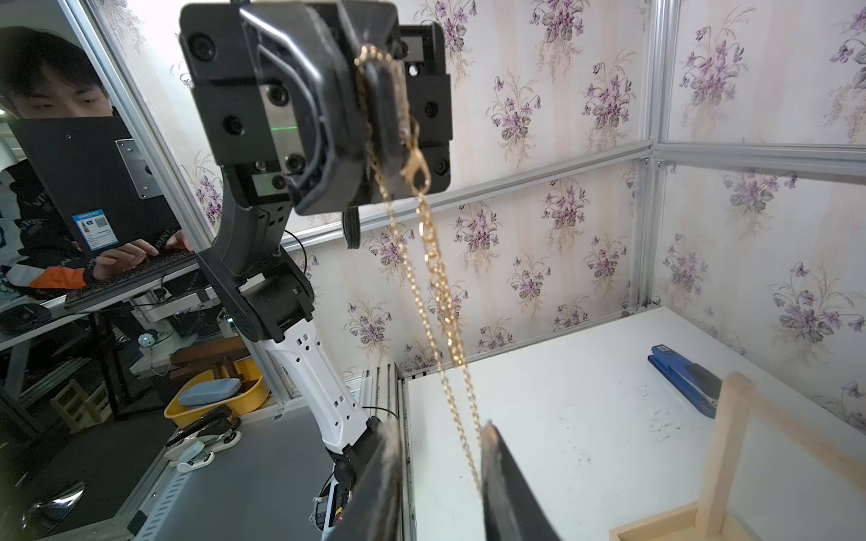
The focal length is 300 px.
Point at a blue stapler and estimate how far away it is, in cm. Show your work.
Pixel: (696, 382)
Opposite edges: (677, 388), (700, 365)
Size in the image = sqrt((700 - 677)^2 + (388 - 365)^2) = 33 px
Real size ≈ 5.7 cm
Depth = focal length * real size / size in the image = 300 * 5.7 / 33 = 51.8 cm
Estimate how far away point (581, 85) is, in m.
0.661
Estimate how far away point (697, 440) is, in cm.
50.4
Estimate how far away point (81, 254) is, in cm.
57.9
